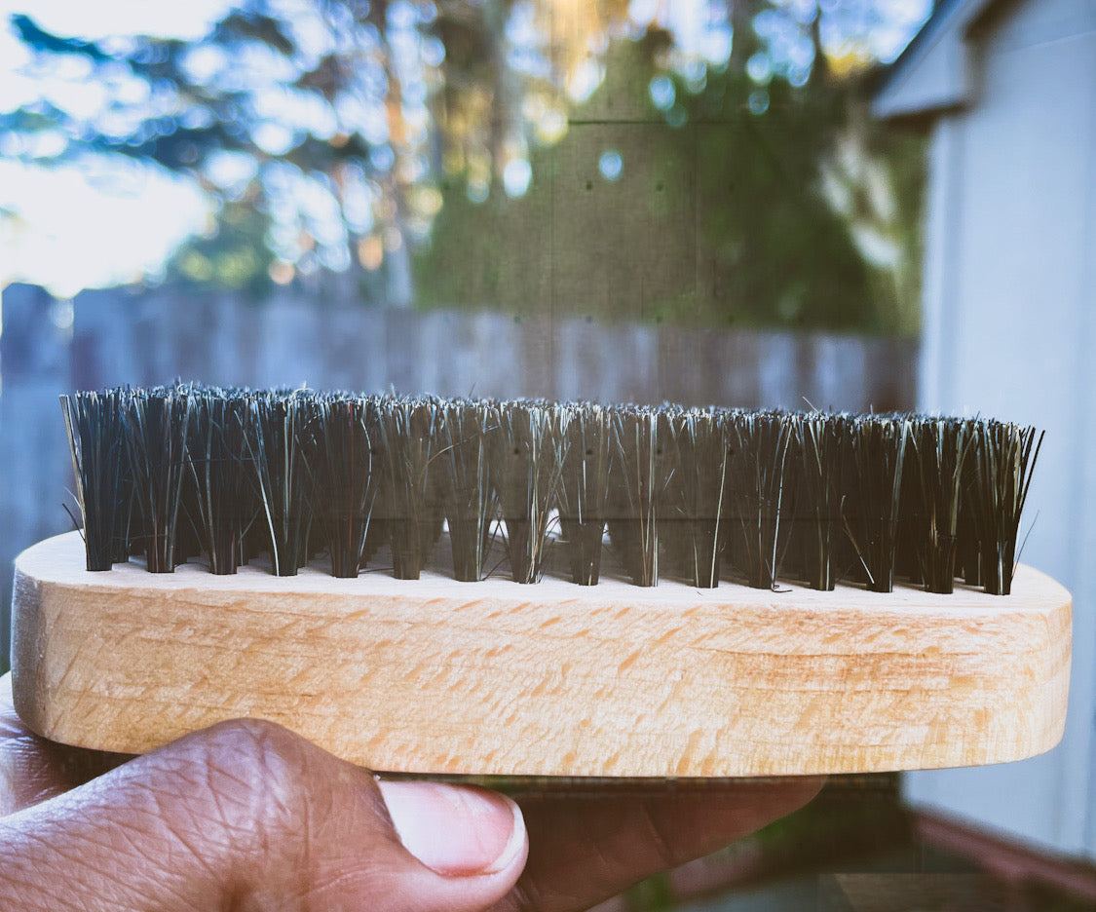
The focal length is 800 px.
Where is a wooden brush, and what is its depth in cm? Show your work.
Pixel: (580, 615)
Edges: (19, 569), (1063, 607)
Apparent span = √((1063 - 19)² + (607 - 569)²) = 1045 px
True span ≈ 11.6 cm
Depth = focal length · true span / apparent span = 800 · 11.6 / 1045 = 8.9 cm
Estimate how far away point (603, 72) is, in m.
0.114
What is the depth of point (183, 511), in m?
0.096
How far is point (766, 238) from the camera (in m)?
0.117
